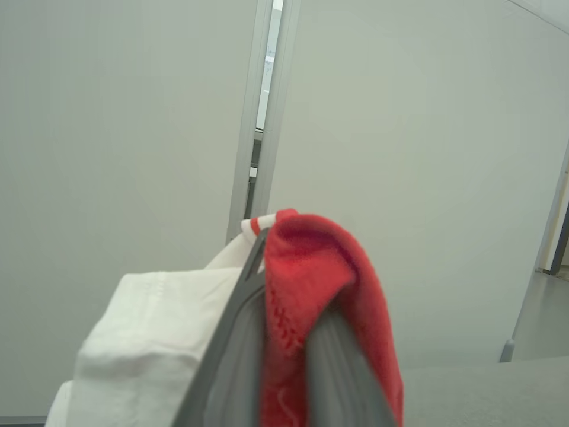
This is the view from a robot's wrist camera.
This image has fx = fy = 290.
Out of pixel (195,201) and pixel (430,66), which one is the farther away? pixel (430,66)
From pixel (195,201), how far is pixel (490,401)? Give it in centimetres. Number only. 64.9
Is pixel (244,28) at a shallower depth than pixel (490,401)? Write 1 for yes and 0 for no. 0
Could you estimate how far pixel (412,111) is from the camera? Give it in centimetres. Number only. 74.4
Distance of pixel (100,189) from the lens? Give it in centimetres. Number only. 57.2
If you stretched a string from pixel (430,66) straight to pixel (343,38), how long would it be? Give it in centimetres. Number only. 24.7
